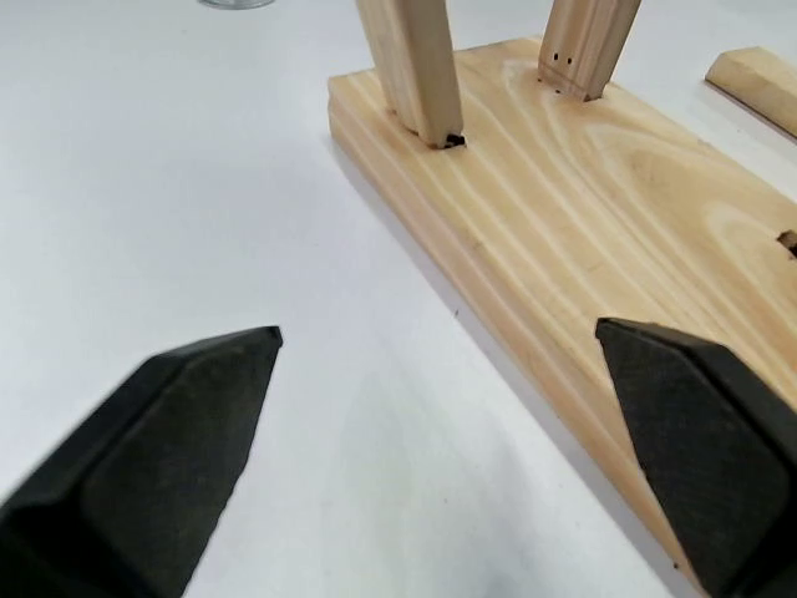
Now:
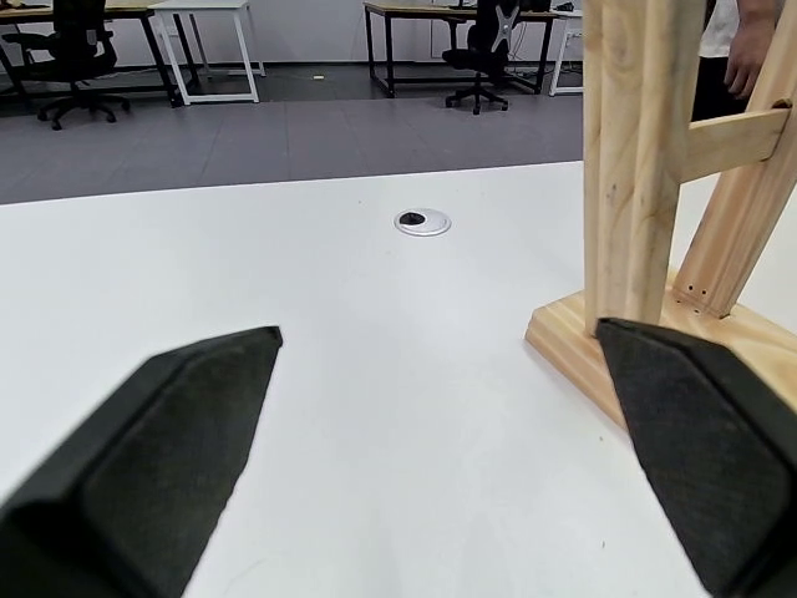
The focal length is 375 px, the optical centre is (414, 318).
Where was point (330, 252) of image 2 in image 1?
[123, 39]
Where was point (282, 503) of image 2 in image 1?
[55, 332]
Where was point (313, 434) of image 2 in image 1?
[98, 250]
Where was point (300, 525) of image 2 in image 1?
[84, 350]
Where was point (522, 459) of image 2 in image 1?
[384, 242]
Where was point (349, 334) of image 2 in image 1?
[151, 132]
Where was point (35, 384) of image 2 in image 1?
out of view
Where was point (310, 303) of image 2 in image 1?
[92, 101]
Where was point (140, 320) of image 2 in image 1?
out of view
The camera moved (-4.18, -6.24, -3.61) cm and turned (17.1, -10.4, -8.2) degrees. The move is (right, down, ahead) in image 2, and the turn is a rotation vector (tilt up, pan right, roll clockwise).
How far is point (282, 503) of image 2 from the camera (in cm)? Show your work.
Same point in image 1: (55, 332)
Lens distortion: small
Without the rotation = (55, 332) rotated by (-17.1, 10.4, 8.2) degrees = (152, 396)
Disparity in x = 152 − 282 = -130 px
Pixels from centre = 152 − 414 = -262 px
Depth = (focal length × move right − pixels from centre × move ahead) ÷ disparity = (375 × (-4.18) − (-262) × (-3.61)) ÷ (-130) = (-1567.5 − 945.82) ÷ (-130) = -2513.32 ÷ (-130) = 19.3 cm
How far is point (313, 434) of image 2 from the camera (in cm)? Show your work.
Same point in image 1: (98, 250)
Lens distortion: small
Without the rotation = (98, 250) rotated by (-17.1, 10.4, 8.2) degrees = (209, 330)
Disparity in x = 209 − 313 = -104 px
Pixels from centre = 209 − 414 = -205 px
Depth = (focal length × move right − pixels from centre × move ahead) ÷ disparity = (375 × (-4.18) − (-205) × (-3.61)) ÷ (-104) = (-1567.5 − 740.05) ÷ (-104) = -2307.55 ÷ (-104) = 22.2 cm
